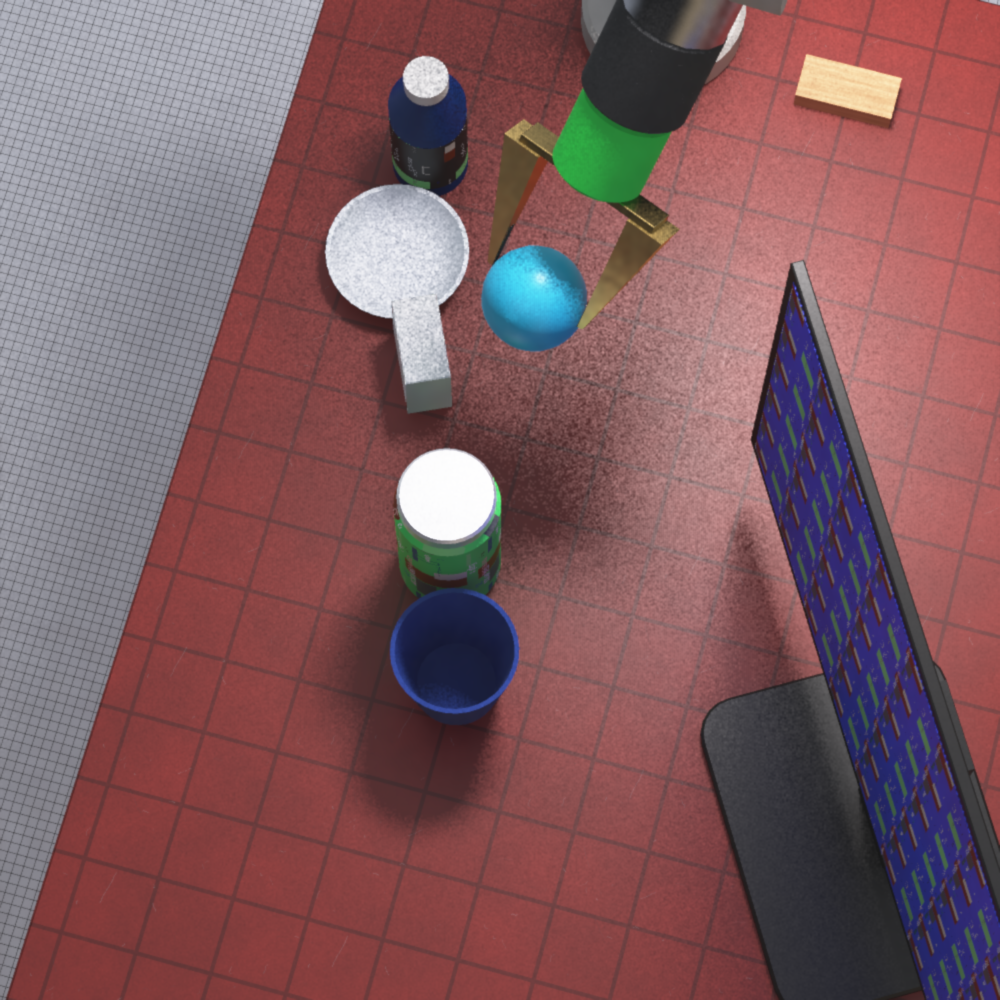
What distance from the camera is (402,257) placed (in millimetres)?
2308

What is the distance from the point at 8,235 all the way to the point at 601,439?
108.1cm

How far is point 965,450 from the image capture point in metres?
2.269

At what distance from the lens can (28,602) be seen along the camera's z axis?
307.4 cm

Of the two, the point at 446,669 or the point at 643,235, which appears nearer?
the point at 643,235

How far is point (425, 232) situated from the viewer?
231.2 cm

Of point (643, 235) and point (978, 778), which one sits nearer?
point (643, 235)

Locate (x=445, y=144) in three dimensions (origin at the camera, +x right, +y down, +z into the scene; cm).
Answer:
(-3.7, -24.1, 224.4)

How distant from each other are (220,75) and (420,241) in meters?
0.975

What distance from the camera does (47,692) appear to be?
3.049m

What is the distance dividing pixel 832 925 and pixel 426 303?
19.49 inches

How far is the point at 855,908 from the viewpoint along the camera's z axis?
2166mm

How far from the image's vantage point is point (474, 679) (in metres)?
2.218

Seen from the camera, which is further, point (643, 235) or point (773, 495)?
point (773, 495)

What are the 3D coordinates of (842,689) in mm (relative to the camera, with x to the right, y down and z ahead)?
(216, 119, 2085)

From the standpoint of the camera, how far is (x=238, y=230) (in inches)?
125.36

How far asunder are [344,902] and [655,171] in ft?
1.840
